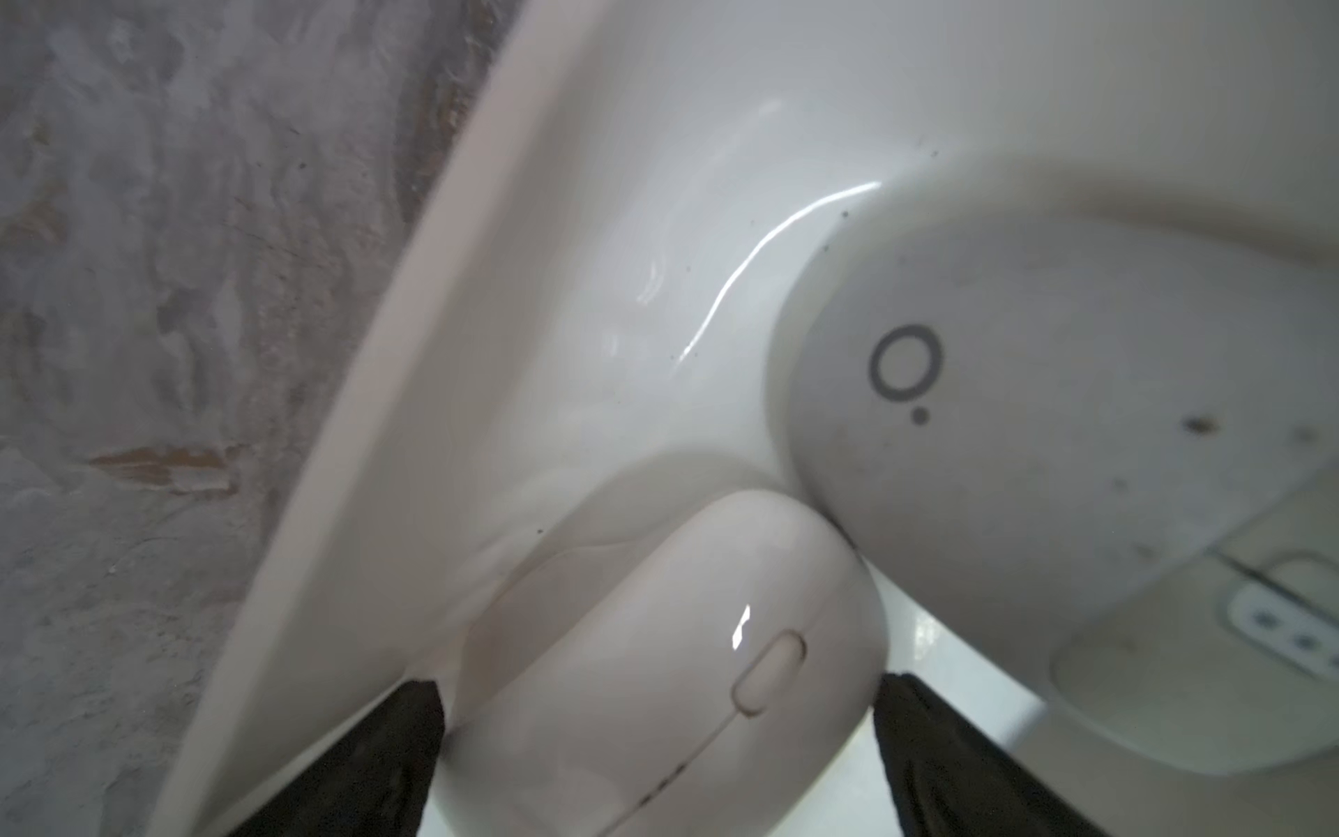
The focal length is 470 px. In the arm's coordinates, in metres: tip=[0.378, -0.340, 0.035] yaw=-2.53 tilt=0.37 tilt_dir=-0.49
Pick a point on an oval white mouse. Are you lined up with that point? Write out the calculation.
Oval white mouse: at (736, 597)
Where the gripper would land: (658, 693)
Error right in the picture: about 0.016 m
Error up in the picture: about 0.021 m
Picture right, in the arm's axes = (cos(yaw), sin(yaw)) = (cos(-2.53), sin(-2.53)) = (-0.819, -0.574)
Picture up, in the arm's axes = (-sin(yaw), cos(yaw)) = (0.574, -0.819)
Move = error right * picture right + error up * picture up = 0.016 * (-0.819, -0.574) + 0.021 * (0.574, -0.819) = (-0.001, -0.026) m
Goal = tip + move = (0.378, -0.340) + (-0.001, -0.026) = (0.377, -0.366) m
Length of the move = sqrt((-0.001)^2 + (-0.026)^2) = 0.026 m
Lined up (within 0.02 m)? 0.026 >= 0.02, so no
